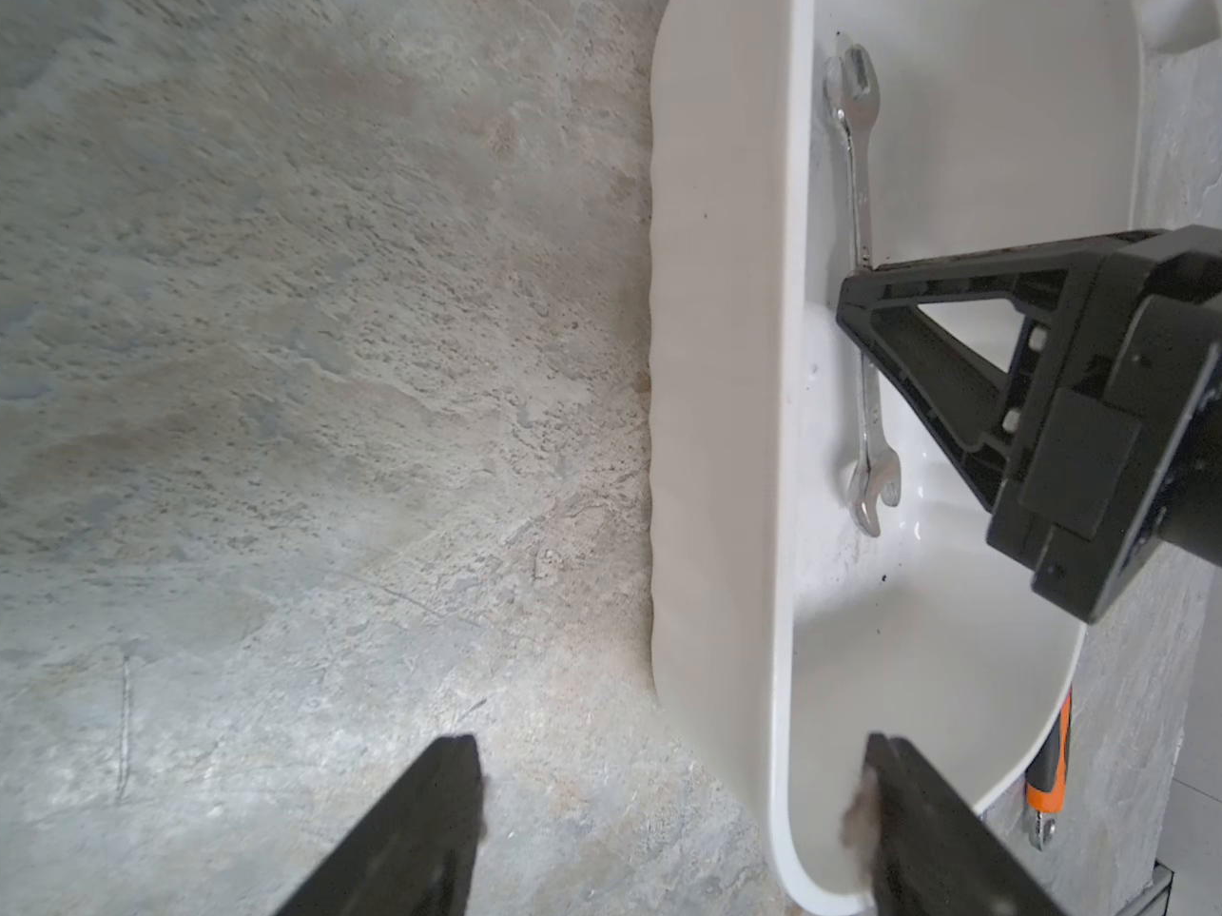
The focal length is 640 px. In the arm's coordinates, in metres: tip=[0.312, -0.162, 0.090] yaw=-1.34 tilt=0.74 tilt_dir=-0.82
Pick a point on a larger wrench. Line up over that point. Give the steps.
Larger wrench: at (849, 86)
Where the gripper would land: (484, 579)
Offset right in the picture ≈ 0.112 m
Offset up in the picture ≈ 0.124 m
Picture right, in the arm's axes = (cos(yaw), sin(yaw)) = (cos(-1.34), sin(-1.34)) = (0.229, -0.973)
Picture up, in the arm's axes = (-sin(yaw), cos(yaw)) = (0.973, 0.229)
Move = offset right · picture right + offset up · picture up = 0.112 · (0.229, -0.973) + 0.124 · (0.973, 0.229) = (0.146, -0.081) m
Target = tip + move = (0.312, -0.162) + (0.146, -0.081) = (0.458, -0.243) m
Length of the move = √(0.146² + (-0.081)²) = 0.167 m
Lined up to begin with (within 0.02 m)? 0.167 ≥ 0.02, so no
